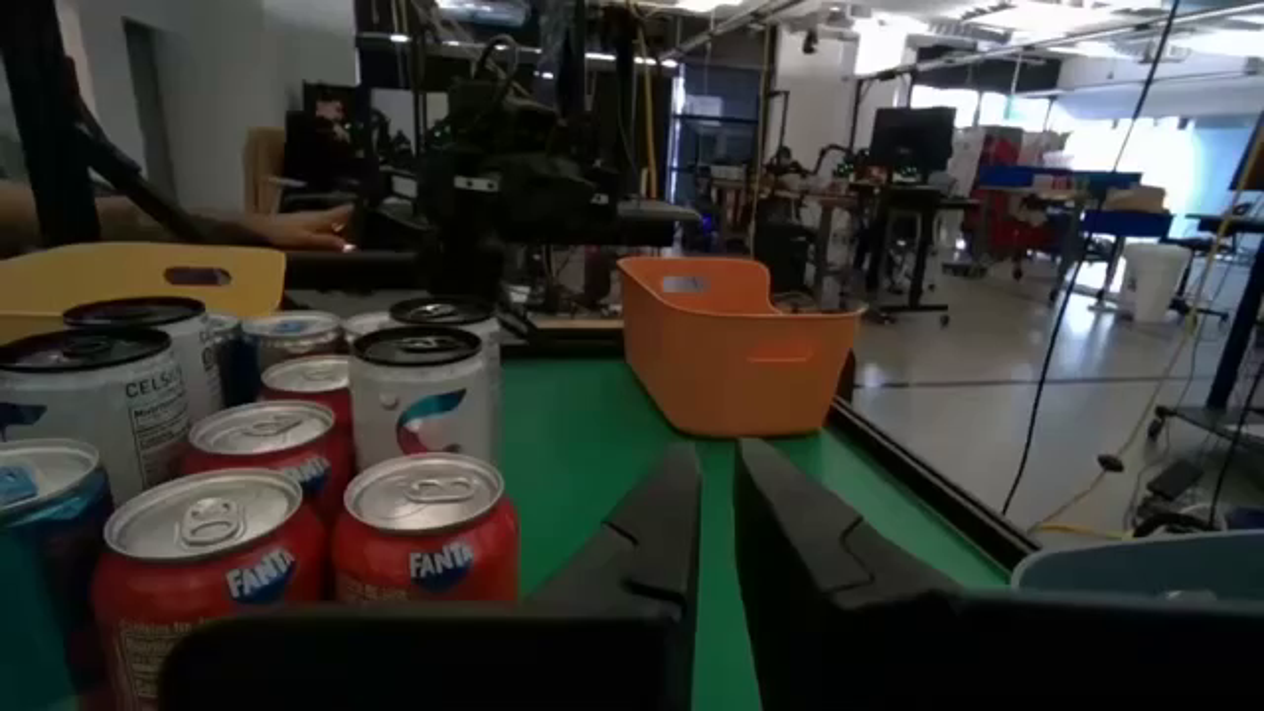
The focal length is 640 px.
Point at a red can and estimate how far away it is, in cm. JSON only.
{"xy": [427, 522], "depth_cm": 20.8}
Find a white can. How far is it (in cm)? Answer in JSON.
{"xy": [419, 366], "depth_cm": 25.8}
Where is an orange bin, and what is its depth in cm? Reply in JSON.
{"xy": [735, 362], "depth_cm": 53.1}
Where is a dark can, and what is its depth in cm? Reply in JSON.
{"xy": [54, 486], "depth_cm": 20.6}
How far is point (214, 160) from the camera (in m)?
4.287
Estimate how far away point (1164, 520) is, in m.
1.784
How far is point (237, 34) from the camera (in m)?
4.086
